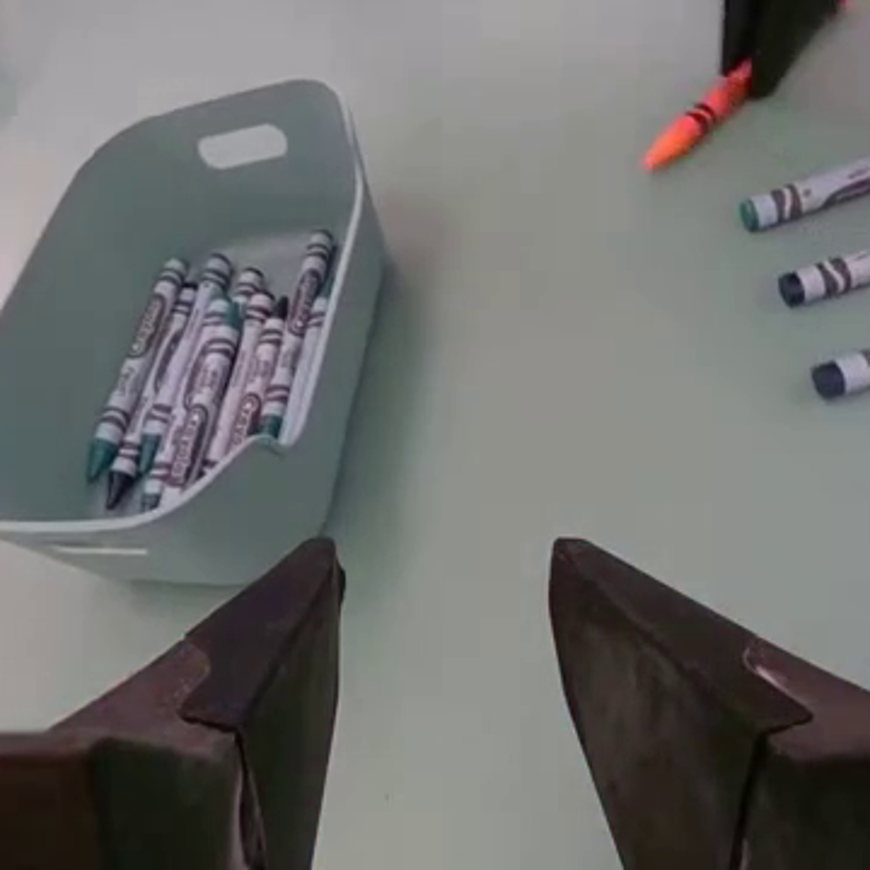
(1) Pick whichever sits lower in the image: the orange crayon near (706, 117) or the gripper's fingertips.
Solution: The gripper's fingertips.
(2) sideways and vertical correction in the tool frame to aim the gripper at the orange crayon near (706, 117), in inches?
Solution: 3.8 inches to the right, 2.7 inches up.
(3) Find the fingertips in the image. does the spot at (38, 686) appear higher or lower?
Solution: Lower.
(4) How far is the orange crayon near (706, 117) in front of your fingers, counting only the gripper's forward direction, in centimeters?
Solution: 17.4 centimeters.
